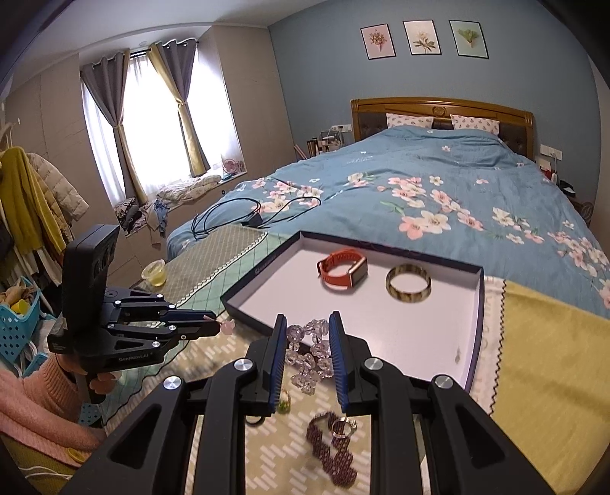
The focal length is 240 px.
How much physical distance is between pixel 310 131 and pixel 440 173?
2.187 m

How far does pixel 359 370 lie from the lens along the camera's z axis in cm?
7.9

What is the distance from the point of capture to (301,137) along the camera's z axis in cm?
269.0

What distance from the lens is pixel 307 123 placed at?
251.7cm

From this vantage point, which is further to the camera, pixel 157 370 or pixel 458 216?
pixel 458 216

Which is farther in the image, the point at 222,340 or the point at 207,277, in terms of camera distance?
the point at 207,277

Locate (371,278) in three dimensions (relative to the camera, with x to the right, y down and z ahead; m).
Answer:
(0.090, 0.021, 0.315)

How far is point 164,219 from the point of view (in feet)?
6.041

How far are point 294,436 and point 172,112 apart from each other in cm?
283.6

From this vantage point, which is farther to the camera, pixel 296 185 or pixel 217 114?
pixel 217 114

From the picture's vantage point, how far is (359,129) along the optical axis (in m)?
2.086

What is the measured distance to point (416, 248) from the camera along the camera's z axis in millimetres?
466

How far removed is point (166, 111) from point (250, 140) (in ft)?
3.464

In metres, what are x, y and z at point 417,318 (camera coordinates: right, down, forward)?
(0.128, 0.063, 0.245)

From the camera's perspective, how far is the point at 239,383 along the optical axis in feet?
0.232

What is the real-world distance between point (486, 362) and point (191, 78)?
10.097 feet

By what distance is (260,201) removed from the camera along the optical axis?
0.943 meters
